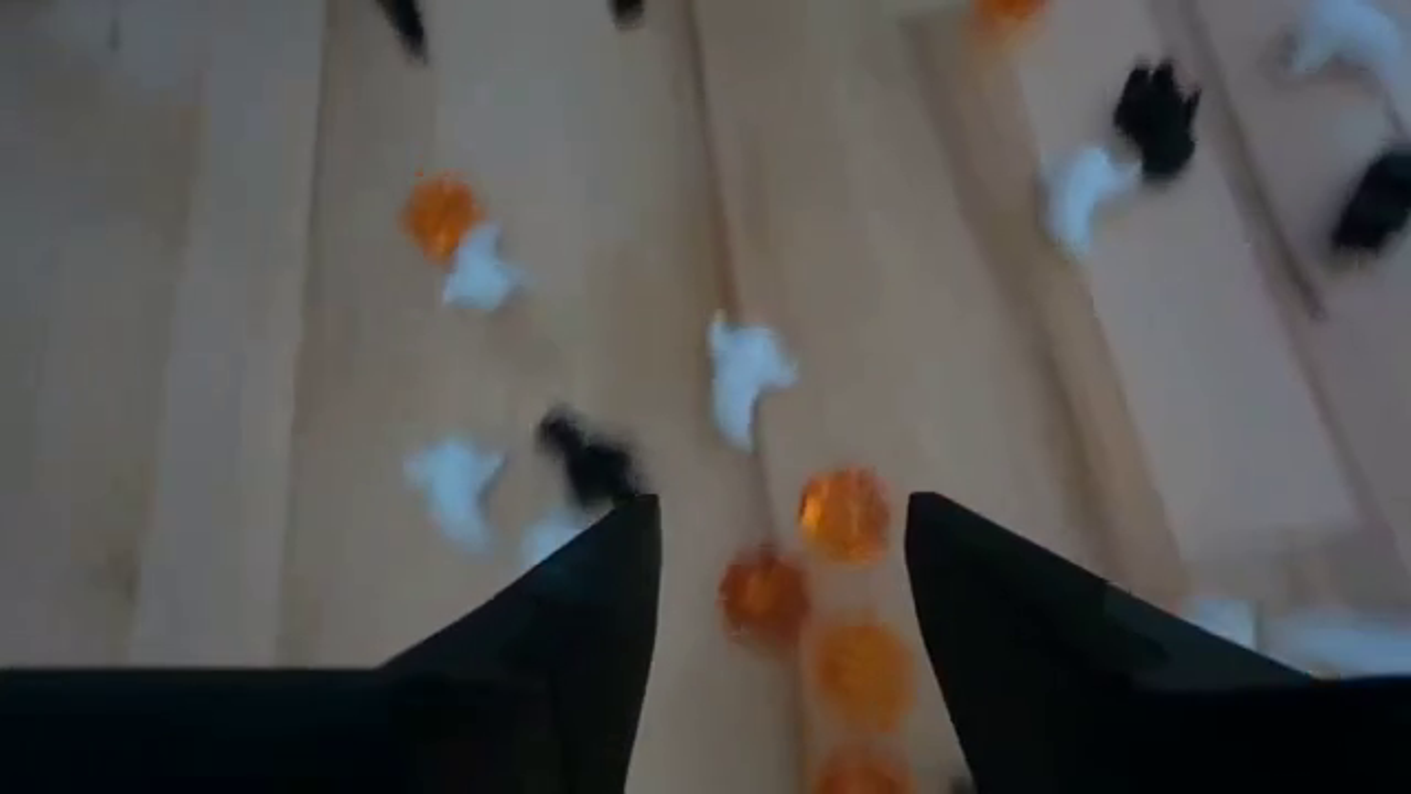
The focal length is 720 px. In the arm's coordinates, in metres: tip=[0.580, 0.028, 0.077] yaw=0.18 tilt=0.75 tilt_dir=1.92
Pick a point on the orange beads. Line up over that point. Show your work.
Orange beads: at (843, 512)
Going straight down, the gripper lands at: (798, 581)
Error right in the picture ≈ 0.012 m
Error up in the picture ≈ 0.015 m
Picture right, in the arm's axes = (cos(yaw), sin(yaw)) = (cos(0.18), sin(0.18)) = (0.984, 0.179)
Picture up, in the arm's axes = (-sin(yaw), cos(yaw)) = (-0.179, 0.984)
Move = error right * picture right + error up * picture up = 0.012 * (0.984, 0.179) + 0.015 * (-0.179, 0.984) = (0.009, 0.017) m
New position = tip + move = (0.580, 0.028) + (0.009, 0.017) = (0.589, 0.045) m
Length of the move = sqrt(0.009^2 + 0.017^2) = 0.019 m
Lined up already (within 0.02 m)? 0.019 < 0.02, so yes
